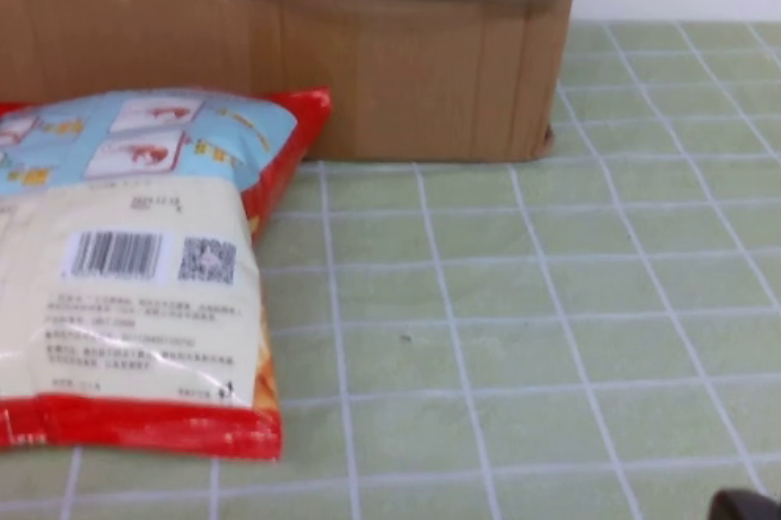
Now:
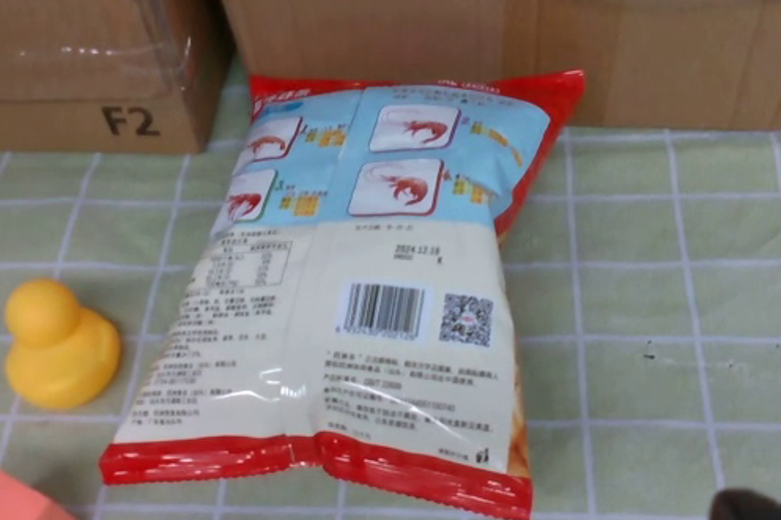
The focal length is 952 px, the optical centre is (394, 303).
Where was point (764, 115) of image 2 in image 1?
[499, 144]
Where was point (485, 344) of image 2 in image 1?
[228, 282]
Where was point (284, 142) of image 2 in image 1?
[17, 134]
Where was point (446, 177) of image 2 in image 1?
[187, 141]
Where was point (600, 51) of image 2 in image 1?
[343, 71]
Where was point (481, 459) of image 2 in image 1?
[224, 394]
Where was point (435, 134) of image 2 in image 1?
[178, 115]
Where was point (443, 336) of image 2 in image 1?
[182, 275]
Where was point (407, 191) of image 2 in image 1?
[146, 155]
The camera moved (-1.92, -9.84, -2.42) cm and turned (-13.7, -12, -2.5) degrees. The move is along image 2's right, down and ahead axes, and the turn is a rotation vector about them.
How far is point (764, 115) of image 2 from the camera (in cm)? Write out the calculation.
In image 1: (499, 144)
Lens distortion: small
Corrected for the turn = (499, 144) rotated by (13.7, 12, 2.5) degrees = (739, -110)
Disparity in y = -110 - 115 = -225 px
Pixels from centre = -110 - 303 = -413 px
Depth = (focal length × move down - pixels from centre × move ahead) / disparity = (952 × (-9.84) - (-413) × (-2.42)) / (-225) = (-9367.68 - 999.46) / (-225) = -10367.14 / (-225) = 46.1 cm
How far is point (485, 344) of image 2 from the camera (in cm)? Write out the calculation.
In image 1: (228, 282)
Lens distortion: small
Corrected for the turn = (228, 282) rotated by (13.7, 12, 2.5) degrees = (434, 47)
Disparity in y = 47 - 344 = -297 px
Pixels from centre = 47 - 303 = -256 px
Depth = (focal length × move down - pixels from centre × move ahead) / disparity = (952 × (-9.84) - (-256) × (-2.42)) / (-297) = (-9367.68 - 619.52) / (-297) = -9987.2 / (-297) = 33.6 cm
